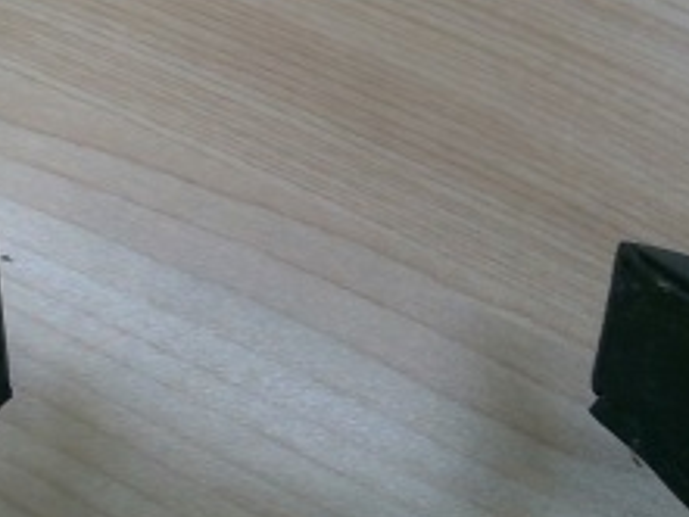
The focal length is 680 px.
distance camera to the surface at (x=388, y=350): 119 mm
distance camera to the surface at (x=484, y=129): 137 mm
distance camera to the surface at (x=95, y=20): 136 mm
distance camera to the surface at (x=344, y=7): 145 mm
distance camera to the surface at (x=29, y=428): 107 mm
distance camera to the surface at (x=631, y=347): 91 mm
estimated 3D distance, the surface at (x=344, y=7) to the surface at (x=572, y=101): 50 mm
